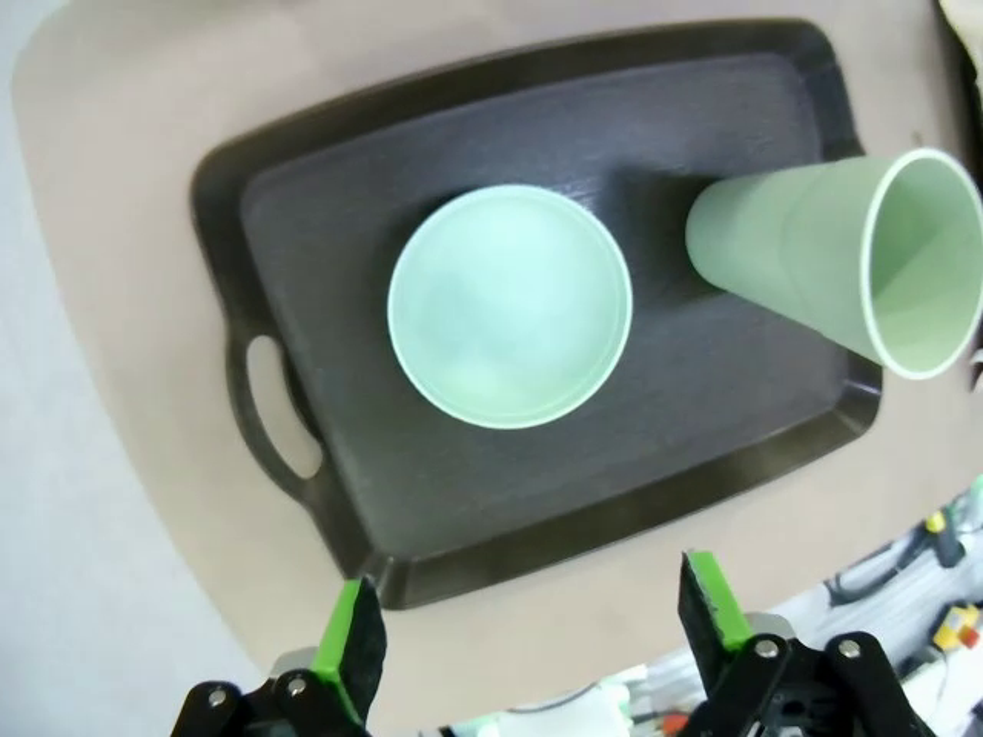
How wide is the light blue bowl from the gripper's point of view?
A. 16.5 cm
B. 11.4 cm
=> B.
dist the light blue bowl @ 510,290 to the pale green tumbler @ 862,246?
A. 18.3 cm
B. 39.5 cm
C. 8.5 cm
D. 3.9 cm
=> A.
